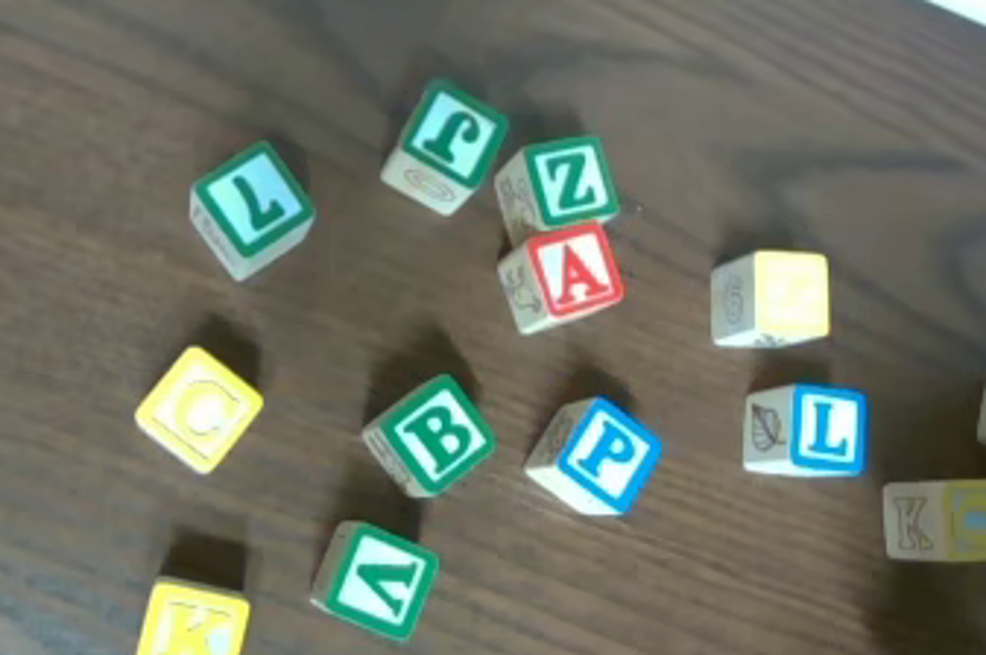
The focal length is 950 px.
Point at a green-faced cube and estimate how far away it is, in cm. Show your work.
Location: (250, 206)
Edges: (217, 166), (282, 253)
Apparent size = √((282 − 217)² + (253 − 166)²) = 109 px
Real size ≈ 3.4 cm
Distance from the camera = focal length × real size / apparent size = 950 × 3.4 / 109 = 29.6 cm
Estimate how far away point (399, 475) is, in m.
0.321
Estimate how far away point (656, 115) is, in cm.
37.3
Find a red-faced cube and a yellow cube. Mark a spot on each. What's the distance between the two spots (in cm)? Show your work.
Red-faced cube: at (563, 279), depth ≈ 32.6 cm
Yellow cube: at (197, 410), depth ≈ 29.7 cm
Offset in the image plane ≈ 12.8 cm
Depth offset = 32.6 − 29.7 = 2.9 cm
Distance = √(offset in the image plane² + depth offset²) = √(12.8² + 2.9²) = 13.1 cm
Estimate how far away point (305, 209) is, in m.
0.309
